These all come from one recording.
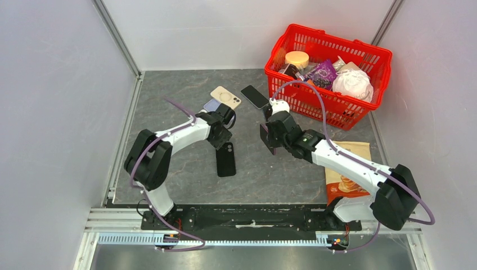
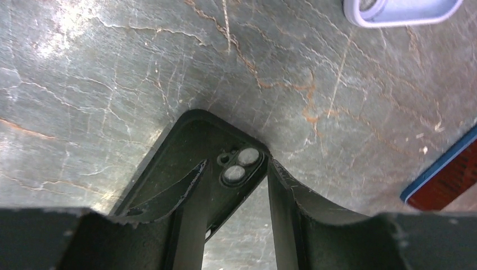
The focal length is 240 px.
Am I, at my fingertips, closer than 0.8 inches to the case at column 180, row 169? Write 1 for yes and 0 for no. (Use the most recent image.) 0
